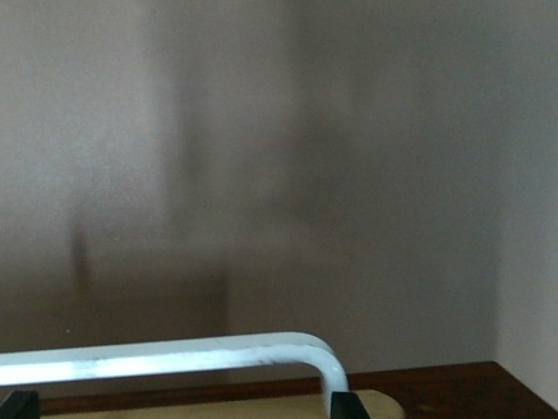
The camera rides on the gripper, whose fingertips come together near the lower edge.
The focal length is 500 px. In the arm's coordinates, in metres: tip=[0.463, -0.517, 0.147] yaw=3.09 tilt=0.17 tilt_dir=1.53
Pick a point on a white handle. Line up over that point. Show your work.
White handle: pixel (262, 349)
Going straight down, the gripper lands at: (189, 369)
Gap right in the image: about 0.027 m
Gap up in the image: about 0.007 m
Image right, in the arm's axes = (cos(yaw), sin(yaw)) = (cos(3.09), sin(3.09)) = (-0.999, 0.052)
Image up, in the arm's axes = (-sin(yaw), cos(yaw)) = (-0.052, -0.999)
Move = gap right * image right + gap up * image up = 0.027 * (-0.999, 0.052) + 0.007 * (-0.052, -0.999) = (-0.027, -0.006) m
Target = tip + move = (0.463, -0.517) + (-0.027, -0.006) = (0.436, -0.523) m
Distance to move = sqrt((-0.027)^2 + (-0.006)^2) = 0.028 m
Lined up to begin with (within 0.02 m)? 0.028 >= 0.02, so no
